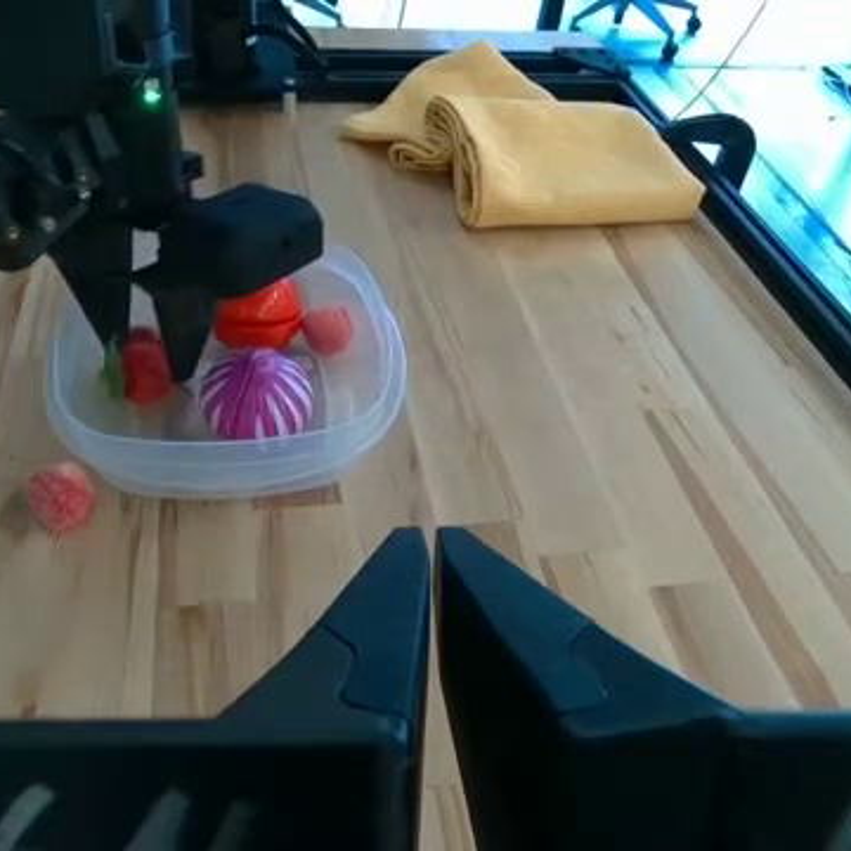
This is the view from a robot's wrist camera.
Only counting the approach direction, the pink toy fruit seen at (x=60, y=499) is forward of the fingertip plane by 220 millimeters.
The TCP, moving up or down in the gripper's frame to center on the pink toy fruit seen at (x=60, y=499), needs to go 98 millimeters down.
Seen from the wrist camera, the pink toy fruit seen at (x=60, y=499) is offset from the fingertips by 150 millimeters to the left.
